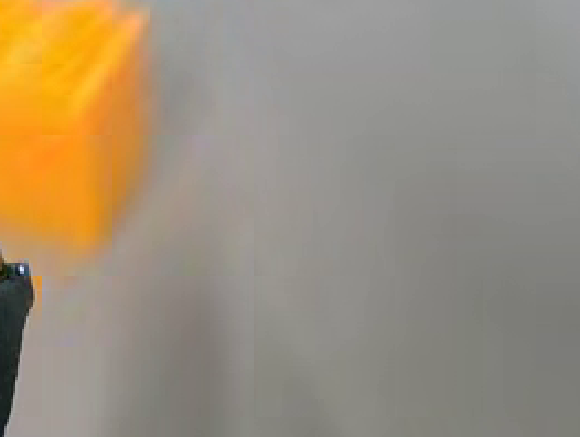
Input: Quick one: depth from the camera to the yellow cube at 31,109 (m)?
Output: 0.155 metres.
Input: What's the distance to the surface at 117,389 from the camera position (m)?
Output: 0.160 metres.
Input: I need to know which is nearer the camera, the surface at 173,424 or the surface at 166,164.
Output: The surface at 173,424.
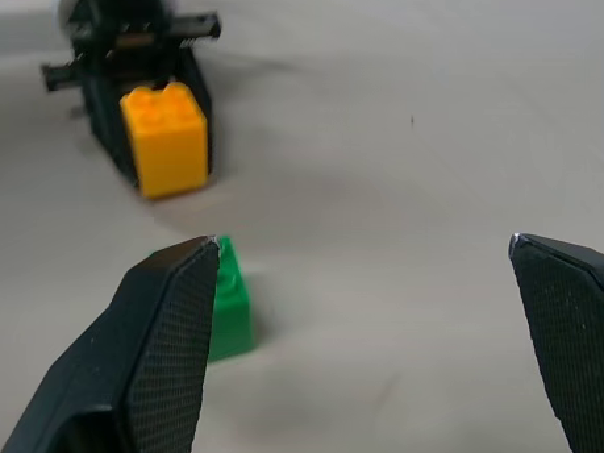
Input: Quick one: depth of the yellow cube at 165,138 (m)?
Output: 0.226 metres.
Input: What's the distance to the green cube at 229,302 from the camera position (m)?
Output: 0.180 metres.
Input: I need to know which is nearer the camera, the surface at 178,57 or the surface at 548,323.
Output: The surface at 548,323.
